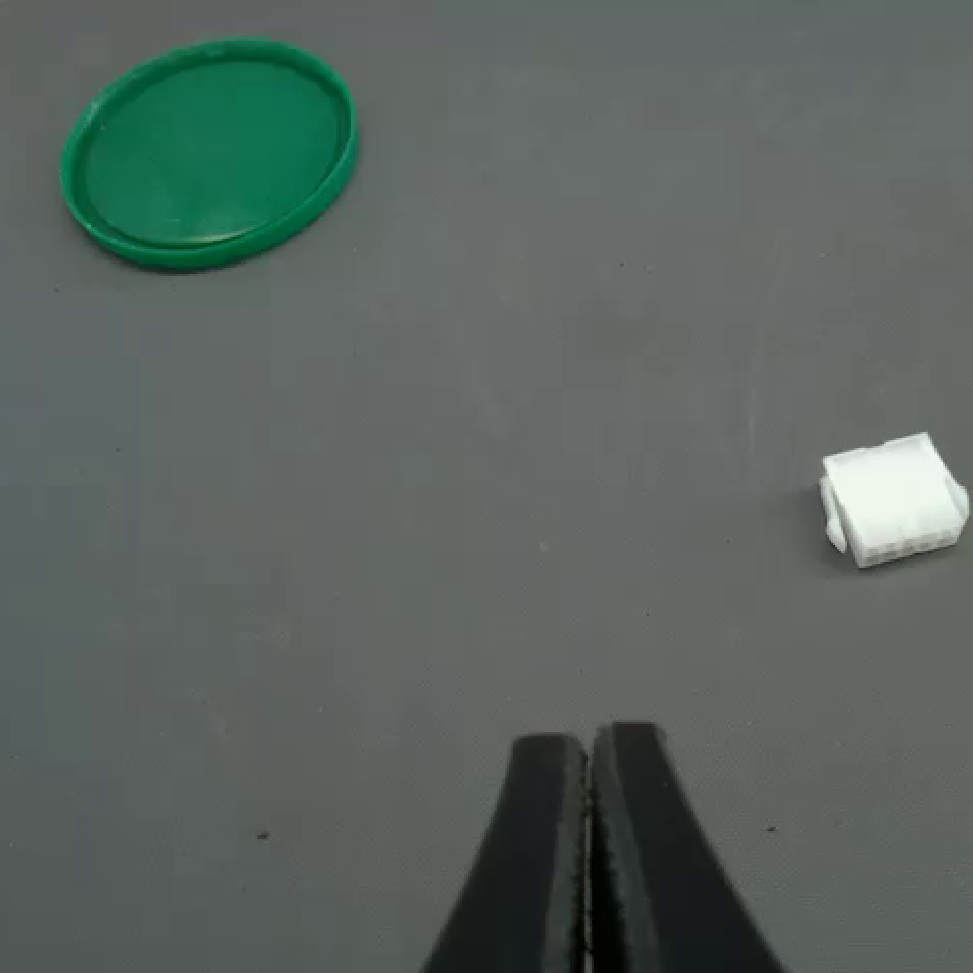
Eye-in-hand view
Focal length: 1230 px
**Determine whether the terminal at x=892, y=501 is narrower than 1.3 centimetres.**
No

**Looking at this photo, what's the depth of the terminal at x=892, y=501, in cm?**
28.1

